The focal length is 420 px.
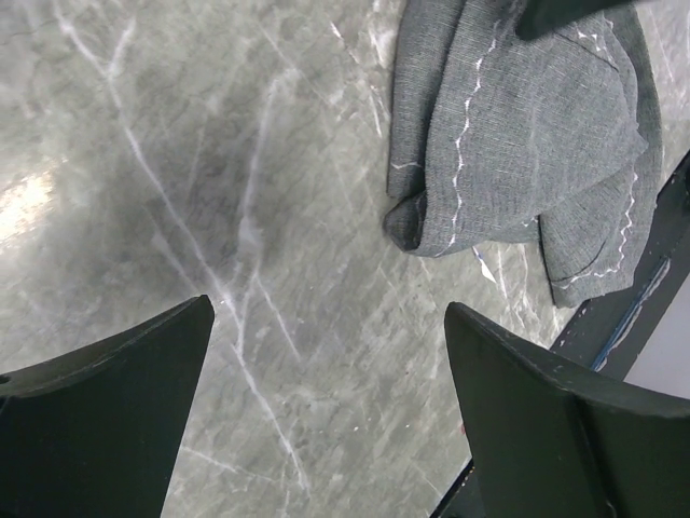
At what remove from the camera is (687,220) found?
1.491 feet

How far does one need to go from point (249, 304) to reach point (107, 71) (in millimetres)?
128

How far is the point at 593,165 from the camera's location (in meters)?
0.310

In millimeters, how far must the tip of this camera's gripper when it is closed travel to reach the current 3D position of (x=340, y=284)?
108

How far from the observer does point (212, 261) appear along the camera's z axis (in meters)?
0.218

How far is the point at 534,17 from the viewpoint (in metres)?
0.187

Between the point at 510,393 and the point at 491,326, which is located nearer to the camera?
the point at 510,393

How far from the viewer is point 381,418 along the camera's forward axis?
0.949 ft

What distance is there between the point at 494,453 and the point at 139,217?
17.8 centimetres

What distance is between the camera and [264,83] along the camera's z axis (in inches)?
8.56

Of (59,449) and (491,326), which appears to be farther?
(491,326)

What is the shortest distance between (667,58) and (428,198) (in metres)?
0.341

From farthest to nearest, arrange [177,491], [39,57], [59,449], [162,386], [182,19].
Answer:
[177,491] → [182,19] → [39,57] → [162,386] → [59,449]

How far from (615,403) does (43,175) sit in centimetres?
21.3

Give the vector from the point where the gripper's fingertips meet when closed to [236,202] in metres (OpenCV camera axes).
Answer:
(-0.050, -0.049, 0.070)

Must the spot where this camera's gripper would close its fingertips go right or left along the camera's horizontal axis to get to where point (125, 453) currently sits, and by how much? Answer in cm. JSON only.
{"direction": "left", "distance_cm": 4.3}

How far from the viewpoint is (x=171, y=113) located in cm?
19.9

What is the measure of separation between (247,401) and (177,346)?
0.130 m

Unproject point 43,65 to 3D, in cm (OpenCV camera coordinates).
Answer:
(-12.4, -8.1, 17.3)

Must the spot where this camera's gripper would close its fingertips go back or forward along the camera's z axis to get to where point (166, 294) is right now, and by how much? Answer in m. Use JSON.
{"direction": "forward", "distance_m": 0.060}

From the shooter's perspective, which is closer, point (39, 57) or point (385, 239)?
point (39, 57)

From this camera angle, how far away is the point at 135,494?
9.8 cm

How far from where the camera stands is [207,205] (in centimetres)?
21.3

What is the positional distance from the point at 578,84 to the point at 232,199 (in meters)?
0.226

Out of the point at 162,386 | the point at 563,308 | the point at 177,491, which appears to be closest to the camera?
the point at 162,386

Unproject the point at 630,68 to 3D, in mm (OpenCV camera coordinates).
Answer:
(221, -149, 322)

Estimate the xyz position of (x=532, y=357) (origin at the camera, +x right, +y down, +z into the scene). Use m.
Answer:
(0.042, 0.021, 0.094)
